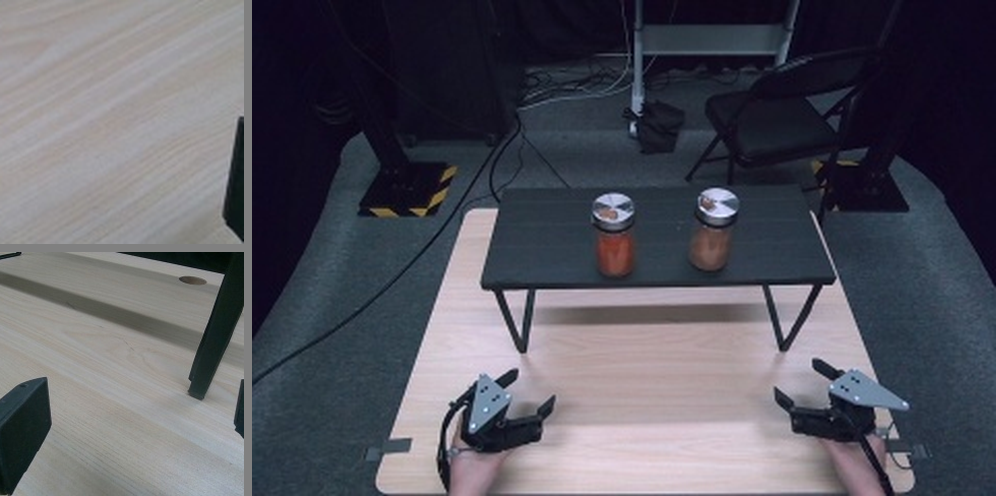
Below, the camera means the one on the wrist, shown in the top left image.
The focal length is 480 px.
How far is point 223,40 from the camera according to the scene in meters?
0.193

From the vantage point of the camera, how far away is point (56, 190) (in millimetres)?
130

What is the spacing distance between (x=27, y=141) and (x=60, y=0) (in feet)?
0.272

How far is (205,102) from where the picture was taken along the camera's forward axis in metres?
0.165

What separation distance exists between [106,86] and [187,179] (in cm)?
4.3

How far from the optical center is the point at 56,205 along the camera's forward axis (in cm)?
12.7

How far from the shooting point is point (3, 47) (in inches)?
6.83

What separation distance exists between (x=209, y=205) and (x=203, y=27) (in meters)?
0.087

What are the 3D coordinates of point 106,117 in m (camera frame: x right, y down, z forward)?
(-0.005, -0.001, 0.154)

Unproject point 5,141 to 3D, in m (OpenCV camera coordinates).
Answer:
(-0.035, 0.006, 0.140)

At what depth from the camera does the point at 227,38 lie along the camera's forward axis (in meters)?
0.194

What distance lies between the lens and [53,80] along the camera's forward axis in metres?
0.163

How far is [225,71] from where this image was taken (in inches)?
7.07

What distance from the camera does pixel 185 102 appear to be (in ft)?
0.539

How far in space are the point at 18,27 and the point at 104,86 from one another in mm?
47

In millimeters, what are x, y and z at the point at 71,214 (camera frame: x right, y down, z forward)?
(-13, 24, 125)
